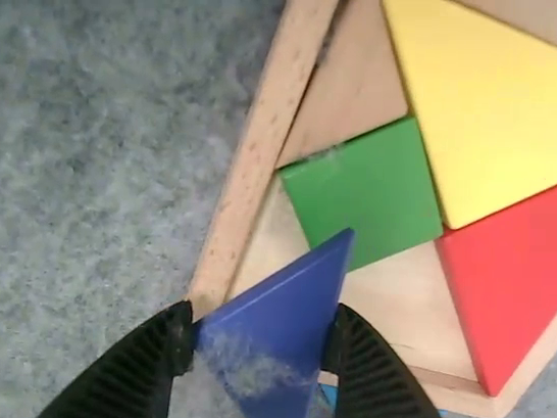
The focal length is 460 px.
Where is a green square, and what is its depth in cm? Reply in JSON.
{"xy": [368, 195], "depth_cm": 12.3}
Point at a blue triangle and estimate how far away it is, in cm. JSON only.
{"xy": [282, 331], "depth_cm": 12.4}
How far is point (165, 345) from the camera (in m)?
0.110
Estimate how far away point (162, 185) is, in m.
0.127
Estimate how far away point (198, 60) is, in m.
0.114
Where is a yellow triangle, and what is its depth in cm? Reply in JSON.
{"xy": [475, 92], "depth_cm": 11.3}
